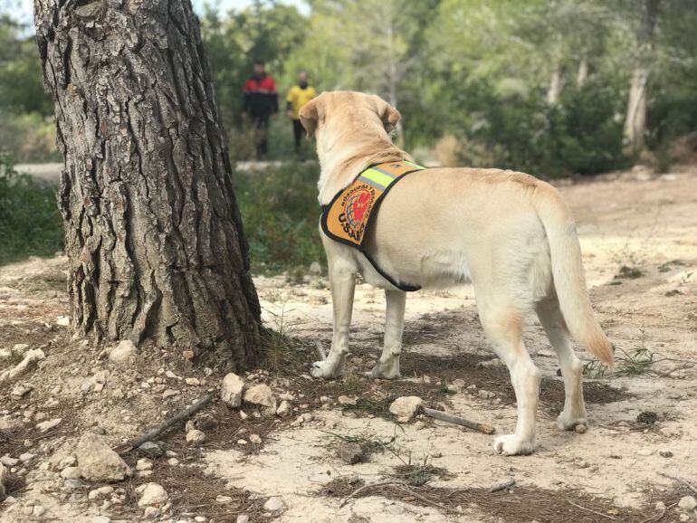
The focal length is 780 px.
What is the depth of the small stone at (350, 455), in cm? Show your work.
Endpoints: (336, 453), (364, 453)
Physical span ≈ 12.7 cm
Span in the image = 364 - 336 = 28 px
Depth = focal length · physical span / span in the image = 780 · 12.7 / 28 = 353.8 cm
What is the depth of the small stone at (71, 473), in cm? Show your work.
Endpoints: (60, 474), (81, 474)
Physical span ≈ 8.9 cm
Span in the image = 81 - 60 = 21 px
Depth = focal length · physical span / span in the image = 780 · 8.9 / 21 = 330.6 cm
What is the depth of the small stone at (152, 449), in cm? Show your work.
Endpoints: (137, 448), (163, 451)
Physical span ≈ 12.2 cm
Span in the image = √((163 - 137)² + (451 - 448)²) = 26 px
Depth = focal length · physical span / span in the image = 780 · 12.2 / 26 = 366.0 cm
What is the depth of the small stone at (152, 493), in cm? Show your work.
Endpoints: (138, 494), (168, 494)
Physical span ≈ 12.2 cm
Span in the image = 168 - 138 = 30 px
Depth = focal length · physical span / span in the image = 780 · 12.2 / 30 = 317.2 cm
